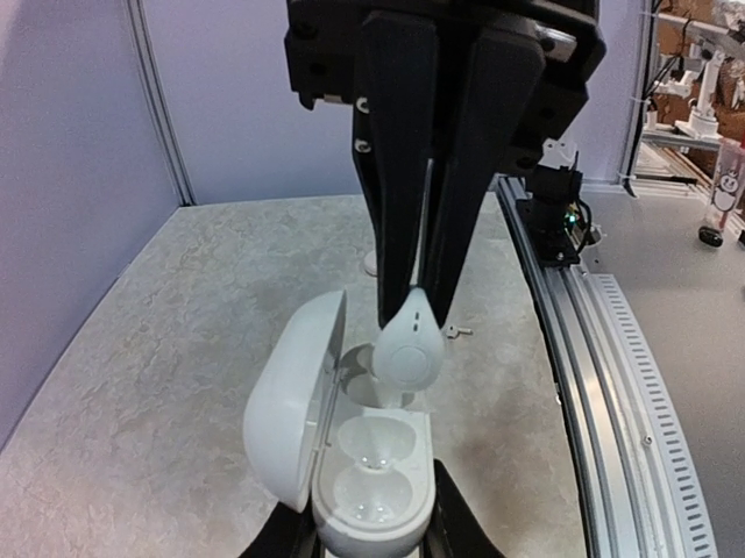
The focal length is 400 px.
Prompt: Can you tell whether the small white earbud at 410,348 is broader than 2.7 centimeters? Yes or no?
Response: No

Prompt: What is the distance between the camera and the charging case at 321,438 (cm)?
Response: 7.6 centimeters

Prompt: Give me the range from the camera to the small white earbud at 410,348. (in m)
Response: 0.083 meters

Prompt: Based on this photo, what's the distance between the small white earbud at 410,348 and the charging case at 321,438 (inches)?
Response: 1.0 inches

